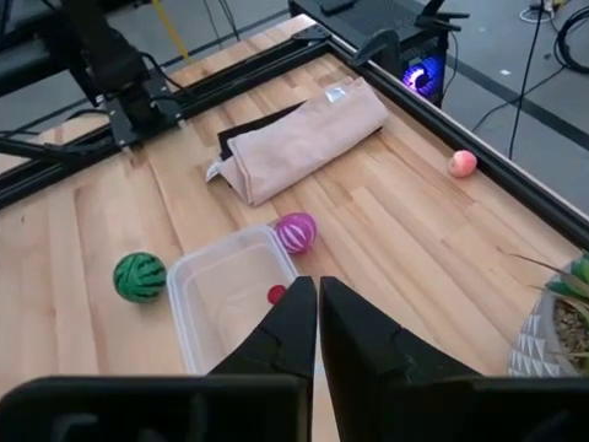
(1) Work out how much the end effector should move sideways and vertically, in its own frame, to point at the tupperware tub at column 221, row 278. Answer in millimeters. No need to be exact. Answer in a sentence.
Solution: Go 81 mm left and 157 mm down.
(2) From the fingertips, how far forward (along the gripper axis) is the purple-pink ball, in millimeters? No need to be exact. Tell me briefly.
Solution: The purple-pink ball: 335 mm.
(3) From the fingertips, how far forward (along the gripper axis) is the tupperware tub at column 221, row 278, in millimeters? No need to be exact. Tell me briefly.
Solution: The tupperware tub: 301 mm.
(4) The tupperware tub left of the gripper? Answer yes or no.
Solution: Yes.
